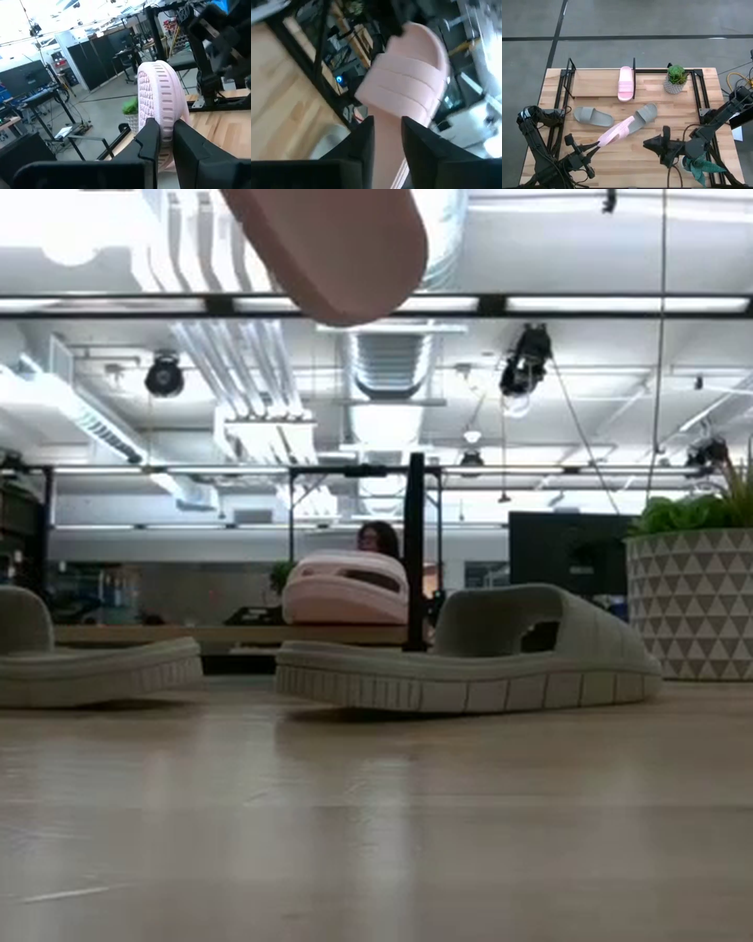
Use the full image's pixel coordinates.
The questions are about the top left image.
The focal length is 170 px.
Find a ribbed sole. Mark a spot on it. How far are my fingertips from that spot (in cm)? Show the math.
Where the fingertips would meet: at (164, 126), depth ≈ 11.0 cm
Ribbed sole: at (155, 90), depth ≈ 10.3 cm
Forward = object depth - fingertip depth = 10.3 - 11.0 = -0.7 cm
Right of the fingertips ≈ -0.6 cm
Down from the fingertips ≈ -2.3 cm
Distance = √(forward² + right² + down²) = √((-0.7)² + (-0.6)² + (-2.3)²) = 2.5 cm
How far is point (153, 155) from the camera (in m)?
0.06
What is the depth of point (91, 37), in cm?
501.0
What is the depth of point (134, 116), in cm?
70.6
